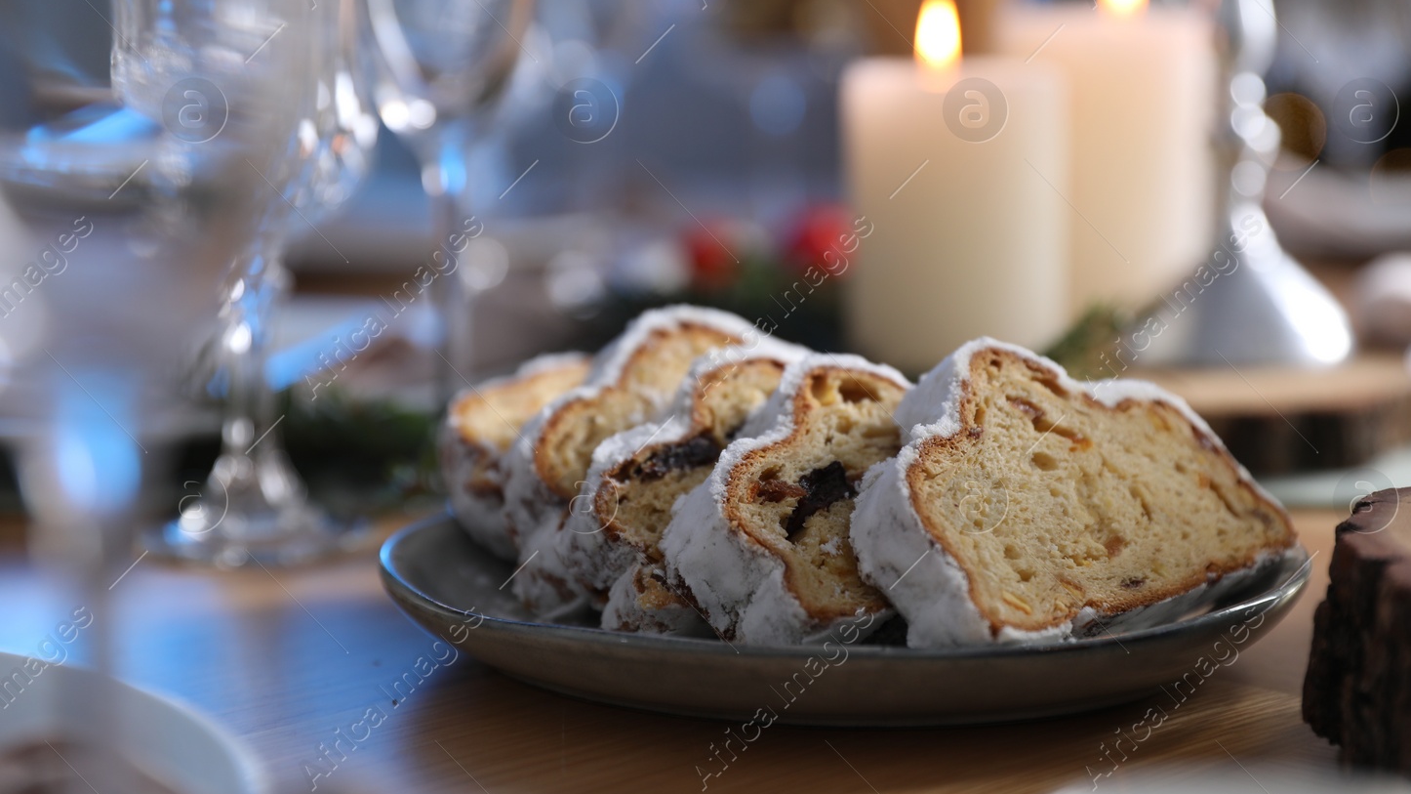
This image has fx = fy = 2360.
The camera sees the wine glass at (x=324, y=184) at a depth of 68 cm.
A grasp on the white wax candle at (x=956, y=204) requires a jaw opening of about 7 cm.
